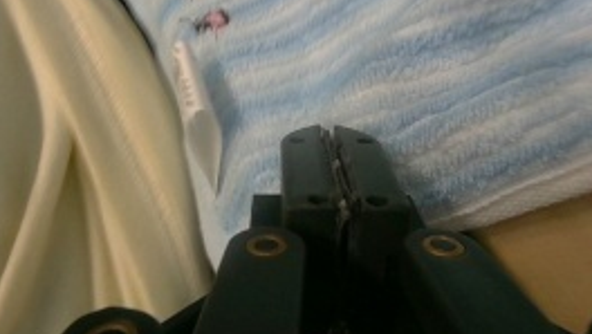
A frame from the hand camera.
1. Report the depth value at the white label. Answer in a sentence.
The distance from the camera to the white label is 12.9 cm.
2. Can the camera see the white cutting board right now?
no
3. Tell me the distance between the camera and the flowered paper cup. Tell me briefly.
There isn't a flowered paper cup in this view.
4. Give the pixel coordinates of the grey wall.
No grey wall in view, so I can't say.
